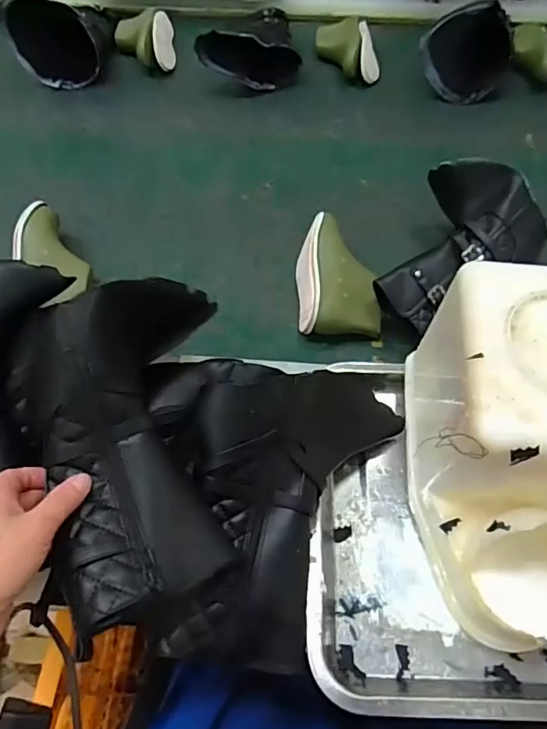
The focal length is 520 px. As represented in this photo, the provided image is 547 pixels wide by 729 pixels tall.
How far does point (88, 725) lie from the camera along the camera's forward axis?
24.53 inches

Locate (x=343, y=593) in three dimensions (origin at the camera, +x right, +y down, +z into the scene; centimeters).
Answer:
(5.6, 18.5, 41.6)

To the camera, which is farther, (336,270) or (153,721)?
(336,270)

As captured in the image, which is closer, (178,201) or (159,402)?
(159,402)

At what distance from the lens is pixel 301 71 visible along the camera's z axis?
3.022 feet

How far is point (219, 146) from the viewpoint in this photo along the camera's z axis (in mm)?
822

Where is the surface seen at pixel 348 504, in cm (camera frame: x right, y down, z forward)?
(6.6, 12.4, 45.8)

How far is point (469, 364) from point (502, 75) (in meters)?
0.78

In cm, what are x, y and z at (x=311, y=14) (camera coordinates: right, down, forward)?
(7.3, -68.0, 100.2)

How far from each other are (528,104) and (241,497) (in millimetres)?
867

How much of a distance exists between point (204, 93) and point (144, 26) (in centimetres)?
15.8

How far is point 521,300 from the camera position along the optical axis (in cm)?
35.6

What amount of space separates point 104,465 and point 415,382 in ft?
0.95

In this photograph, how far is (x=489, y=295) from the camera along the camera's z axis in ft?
1.18

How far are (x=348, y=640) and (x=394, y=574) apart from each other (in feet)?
0.20

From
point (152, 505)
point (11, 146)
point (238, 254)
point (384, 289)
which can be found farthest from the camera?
point (11, 146)

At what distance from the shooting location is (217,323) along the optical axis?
2.088 ft

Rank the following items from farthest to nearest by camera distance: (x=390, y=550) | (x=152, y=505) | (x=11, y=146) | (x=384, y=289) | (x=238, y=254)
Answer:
(x=11, y=146)
(x=238, y=254)
(x=384, y=289)
(x=390, y=550)
(x=152, y=505)

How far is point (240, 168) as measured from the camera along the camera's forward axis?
779mm

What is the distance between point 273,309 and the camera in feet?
2.12

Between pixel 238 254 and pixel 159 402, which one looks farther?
pixel 238 254

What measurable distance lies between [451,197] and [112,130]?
1.837 ft

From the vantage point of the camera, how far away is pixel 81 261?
0.65m
